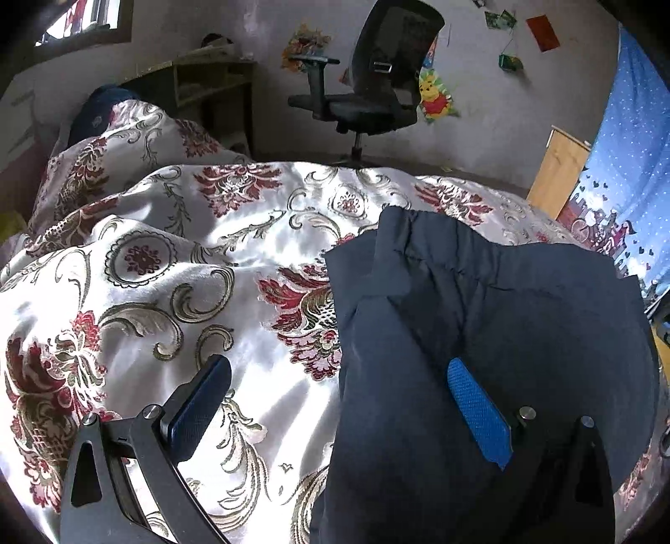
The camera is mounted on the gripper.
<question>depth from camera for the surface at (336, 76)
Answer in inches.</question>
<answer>That's 49.8 in.</answer>
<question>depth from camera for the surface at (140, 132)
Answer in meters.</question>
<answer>Maybe 0.329 m.</answer>
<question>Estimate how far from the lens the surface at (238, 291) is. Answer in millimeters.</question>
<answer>The surface at (238, 291) sits about 226 mm away.</answer>
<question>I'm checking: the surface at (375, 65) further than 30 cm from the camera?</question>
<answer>yes</answer>
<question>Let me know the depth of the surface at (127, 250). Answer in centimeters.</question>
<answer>Approximately 17.8 cm.</answer>
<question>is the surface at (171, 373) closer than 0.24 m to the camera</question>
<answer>yes</answer>
